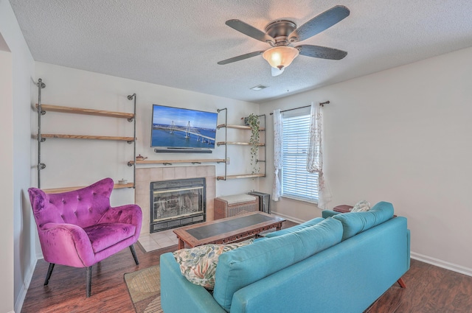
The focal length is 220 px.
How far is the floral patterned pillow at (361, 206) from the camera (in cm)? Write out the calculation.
Edge pixels: (351, 209), (370, 207)
Actual span ≈ 19.1 cm
Span in pixels = √((370 − 351)² + (209 − 207)²) = 19 px
Distance from the camera = focal length × actual span / span in pixels = 220 × 19.1 / 19 = 221.2 cm
